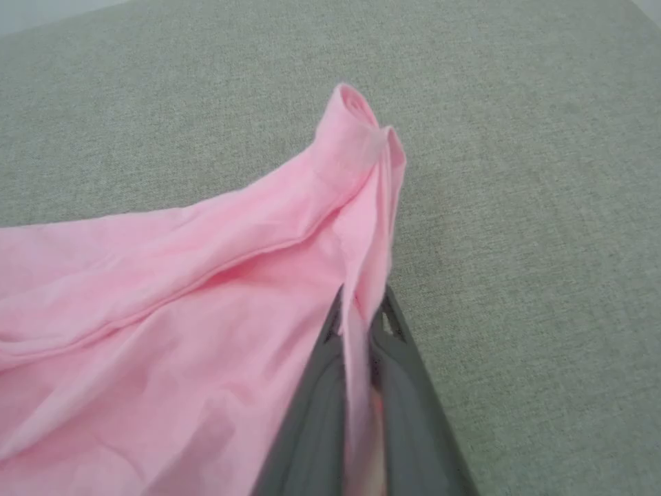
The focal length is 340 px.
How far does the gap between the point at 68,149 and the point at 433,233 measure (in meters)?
0.205

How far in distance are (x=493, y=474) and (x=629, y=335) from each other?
7.9 centimetres

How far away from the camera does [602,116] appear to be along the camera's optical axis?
0.172 m

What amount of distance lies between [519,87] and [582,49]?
0.205ft

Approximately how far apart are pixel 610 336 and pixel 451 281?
68mm

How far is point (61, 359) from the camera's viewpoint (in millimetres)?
136

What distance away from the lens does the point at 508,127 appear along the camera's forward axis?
0.173 metres

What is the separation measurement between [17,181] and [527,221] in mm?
266

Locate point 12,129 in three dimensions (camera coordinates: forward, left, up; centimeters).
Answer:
(21.7, 19.4, 7.2)

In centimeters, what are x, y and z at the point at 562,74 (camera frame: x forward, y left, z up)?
(18.8, -13.9, 10.5)

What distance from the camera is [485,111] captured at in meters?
0.179

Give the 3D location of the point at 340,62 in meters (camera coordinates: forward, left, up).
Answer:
(0.208, -0.006, 0.114)

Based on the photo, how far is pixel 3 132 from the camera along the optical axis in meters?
0.218

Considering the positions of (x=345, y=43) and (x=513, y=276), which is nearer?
(x=513, y=276)

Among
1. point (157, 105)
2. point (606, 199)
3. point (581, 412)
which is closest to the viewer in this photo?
point (581, 412)

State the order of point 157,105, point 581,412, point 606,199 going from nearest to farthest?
1. point 581,412
2. point 606,199
3. point 157,105

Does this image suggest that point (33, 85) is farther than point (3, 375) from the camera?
Yes

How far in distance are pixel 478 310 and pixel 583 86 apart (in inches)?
6.21

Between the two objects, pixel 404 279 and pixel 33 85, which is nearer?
pixel 404 279

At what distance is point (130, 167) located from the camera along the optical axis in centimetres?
18.7

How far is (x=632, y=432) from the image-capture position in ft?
0.371

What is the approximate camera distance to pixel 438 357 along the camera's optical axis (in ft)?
0.429

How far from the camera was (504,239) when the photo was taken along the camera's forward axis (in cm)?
14.6
